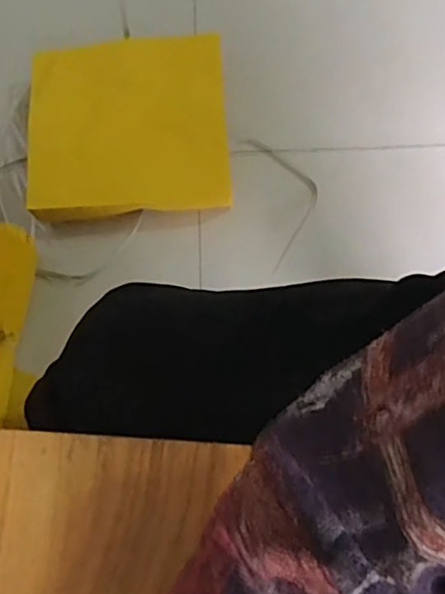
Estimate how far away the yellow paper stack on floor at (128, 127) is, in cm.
93.2
